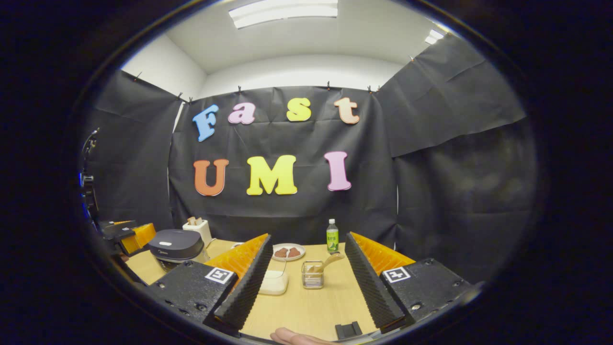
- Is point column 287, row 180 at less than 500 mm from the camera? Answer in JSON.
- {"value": false}
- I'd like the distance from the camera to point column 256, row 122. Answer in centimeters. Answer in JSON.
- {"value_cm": 107.4}
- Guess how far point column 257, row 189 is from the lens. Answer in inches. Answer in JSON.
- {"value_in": 40.1}
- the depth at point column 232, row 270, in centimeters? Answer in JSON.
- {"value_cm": 8.0}
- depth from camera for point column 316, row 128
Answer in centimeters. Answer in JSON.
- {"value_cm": 112.4}
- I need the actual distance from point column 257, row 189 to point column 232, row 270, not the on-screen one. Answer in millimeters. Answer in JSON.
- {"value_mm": 983}
